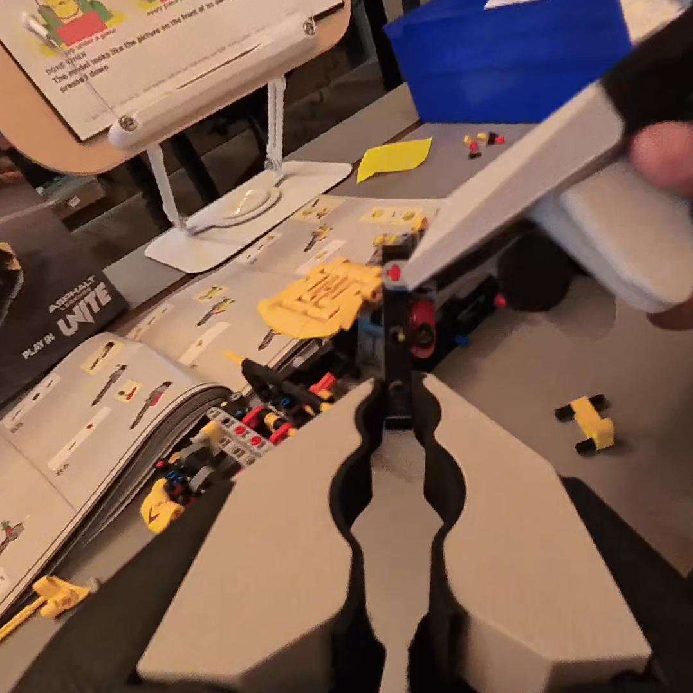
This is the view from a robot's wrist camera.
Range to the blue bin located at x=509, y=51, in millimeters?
518 millimeters
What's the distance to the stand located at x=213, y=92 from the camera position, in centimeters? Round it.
50 centimeters
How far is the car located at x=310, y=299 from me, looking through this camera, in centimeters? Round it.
29 centimeters
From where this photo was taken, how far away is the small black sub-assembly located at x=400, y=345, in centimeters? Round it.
15 centimeters
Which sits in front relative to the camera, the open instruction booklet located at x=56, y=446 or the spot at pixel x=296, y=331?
the spot at pixel x=296, y=331
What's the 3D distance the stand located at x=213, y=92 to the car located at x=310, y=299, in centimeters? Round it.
29 centimeters
